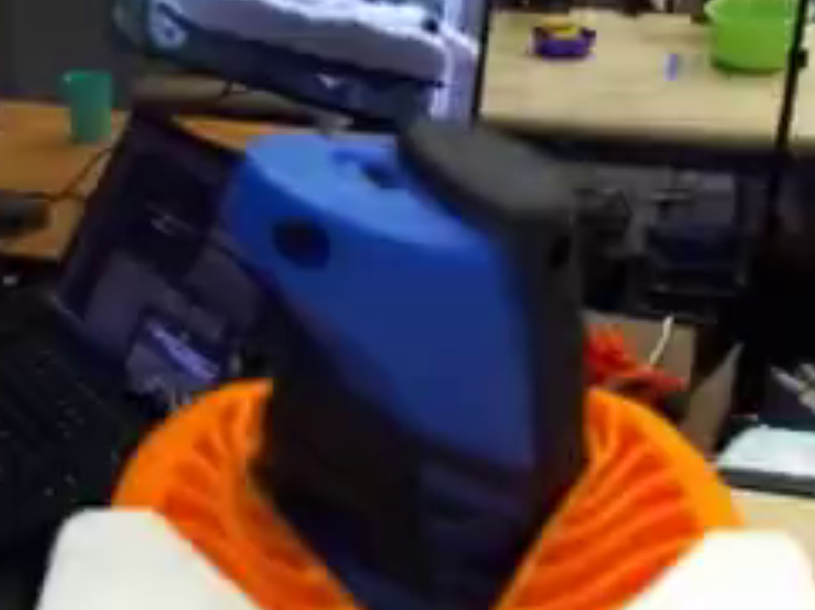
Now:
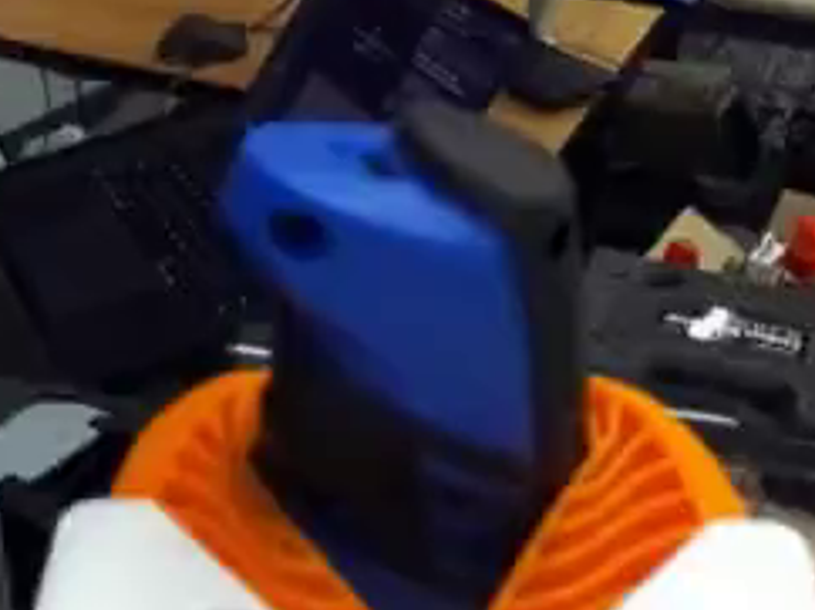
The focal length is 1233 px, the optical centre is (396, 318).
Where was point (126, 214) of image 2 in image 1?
out of view
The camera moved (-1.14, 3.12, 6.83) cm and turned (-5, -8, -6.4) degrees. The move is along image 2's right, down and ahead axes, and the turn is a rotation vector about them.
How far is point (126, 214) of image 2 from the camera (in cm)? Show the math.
Same point in image 1: out of view, so can't triangulate
Depth ≈ 99.6 cm
